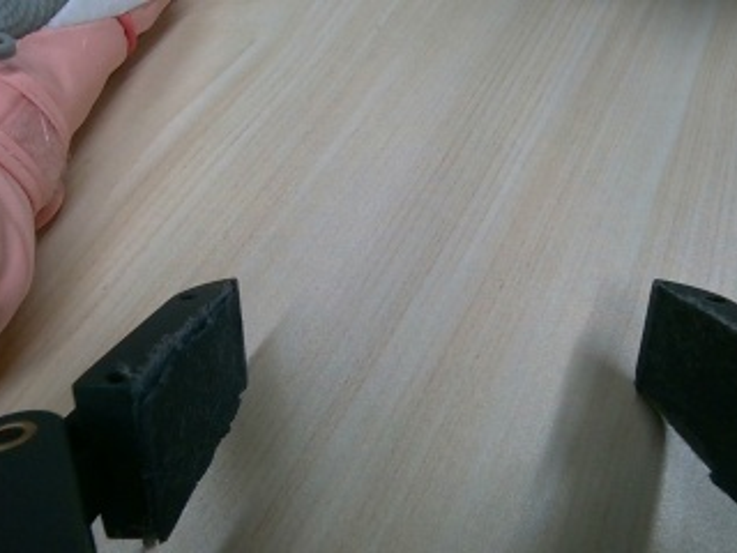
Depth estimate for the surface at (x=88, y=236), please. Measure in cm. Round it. Around 12 centimetres.
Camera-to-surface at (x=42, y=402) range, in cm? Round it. Around 10 centimetres.
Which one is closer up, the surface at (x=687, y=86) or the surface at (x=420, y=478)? The surface at (x=420, y=478).
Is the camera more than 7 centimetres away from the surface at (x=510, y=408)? Yes.
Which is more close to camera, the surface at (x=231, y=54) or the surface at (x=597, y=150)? The surface at (x=597, y=150).
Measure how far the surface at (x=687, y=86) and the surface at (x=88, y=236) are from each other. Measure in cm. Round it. Around 17 centimetres.
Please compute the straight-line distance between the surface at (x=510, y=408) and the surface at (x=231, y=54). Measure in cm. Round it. Around 13 centimetres.
